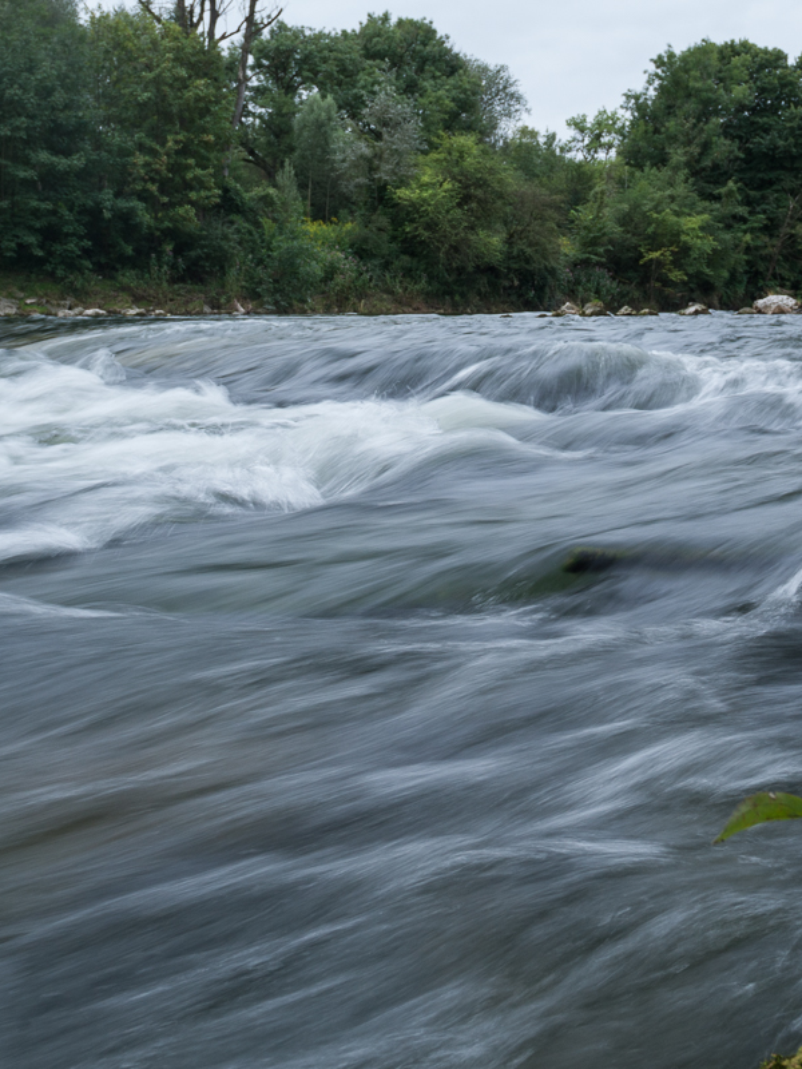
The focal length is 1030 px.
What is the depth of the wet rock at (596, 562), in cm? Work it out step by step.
Endpoints: (566, 560), (627, 559)
Real size ≈ 27.6 cm
Apparent size = √((627 - 566)² + (560 - 559)²) = 61 px
Depth = focal length · real size / apparent size = 1030 · 27.6 / 61 = 466.0 cm
